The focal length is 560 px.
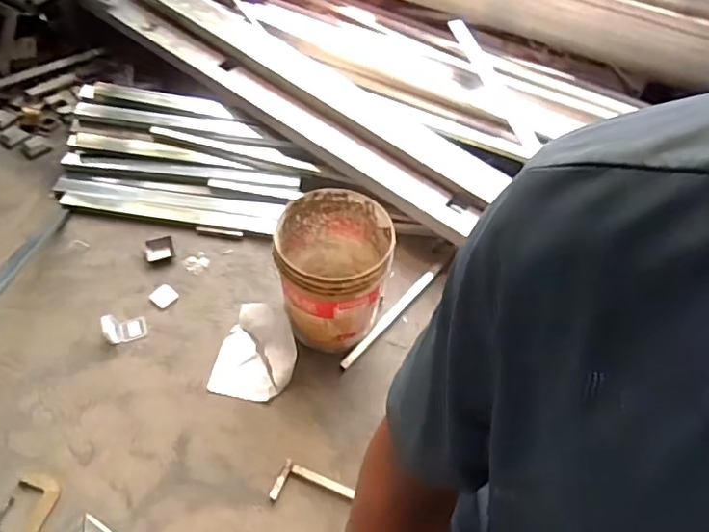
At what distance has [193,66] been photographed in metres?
2.21

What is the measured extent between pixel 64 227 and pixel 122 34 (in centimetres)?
95.5

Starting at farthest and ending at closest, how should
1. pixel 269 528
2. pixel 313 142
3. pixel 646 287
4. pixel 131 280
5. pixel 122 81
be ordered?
pixel 122 81 > pixel 313 142 > pixel 131 280 > pixel 269 528 > pixel 646 287

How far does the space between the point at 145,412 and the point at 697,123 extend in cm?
156.4

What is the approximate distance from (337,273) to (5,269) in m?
0.99

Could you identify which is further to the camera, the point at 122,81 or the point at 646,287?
the point at 122,81

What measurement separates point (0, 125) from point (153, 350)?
4.487 feet

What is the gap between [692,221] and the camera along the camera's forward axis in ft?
0.65

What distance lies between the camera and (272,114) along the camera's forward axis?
6.639 ft

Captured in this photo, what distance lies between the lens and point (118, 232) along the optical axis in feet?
6.21

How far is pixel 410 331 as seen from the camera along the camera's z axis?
1.70m

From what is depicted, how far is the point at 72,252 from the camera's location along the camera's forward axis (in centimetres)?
187.0

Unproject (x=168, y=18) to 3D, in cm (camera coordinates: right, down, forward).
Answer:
(-77.0, -101.9, 229.7)

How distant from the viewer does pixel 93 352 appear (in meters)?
1.64

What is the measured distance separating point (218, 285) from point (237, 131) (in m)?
0.62

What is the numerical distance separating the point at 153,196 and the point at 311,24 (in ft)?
3.48

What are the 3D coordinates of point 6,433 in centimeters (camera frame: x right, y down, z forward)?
(-93.8, 45.0, 148.3)

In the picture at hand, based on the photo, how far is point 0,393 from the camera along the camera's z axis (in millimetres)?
1547

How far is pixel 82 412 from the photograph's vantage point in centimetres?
154.3

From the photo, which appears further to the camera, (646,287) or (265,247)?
(265,247)

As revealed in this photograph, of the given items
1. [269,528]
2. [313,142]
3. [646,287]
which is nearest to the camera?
[646,287]

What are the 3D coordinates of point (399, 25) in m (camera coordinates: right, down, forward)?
(0.177, -0.957, 2.252)

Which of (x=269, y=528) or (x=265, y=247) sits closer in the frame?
(x=269, y=528)
